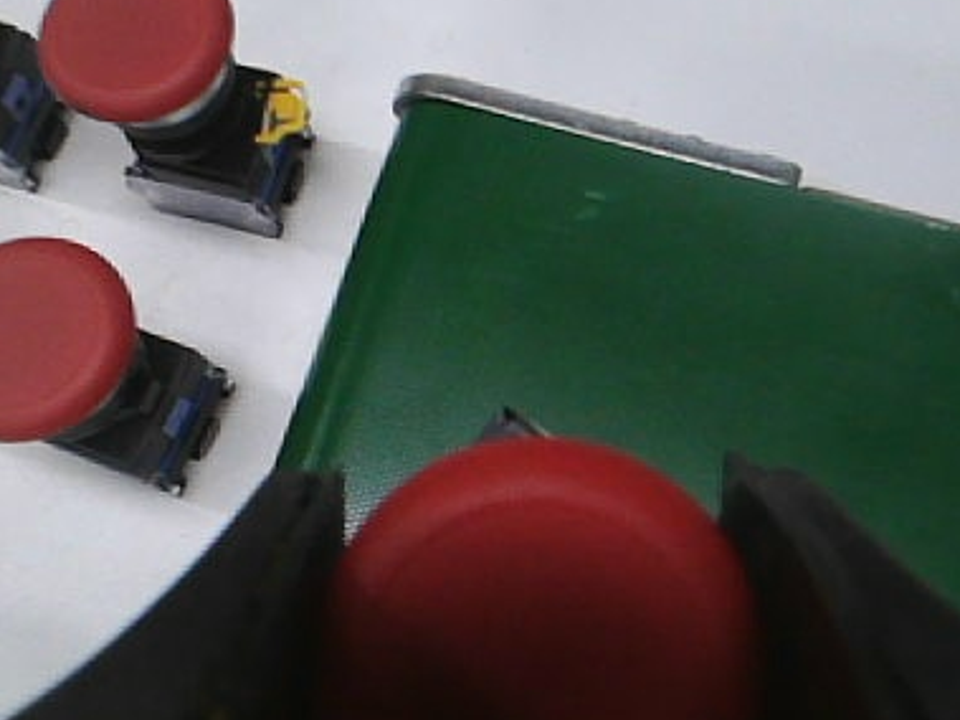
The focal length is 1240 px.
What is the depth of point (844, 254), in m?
0.230
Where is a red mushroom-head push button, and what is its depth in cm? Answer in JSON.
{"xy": [540, 713], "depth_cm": 10.2}
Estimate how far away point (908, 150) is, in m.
0.311
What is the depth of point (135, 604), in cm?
27.5
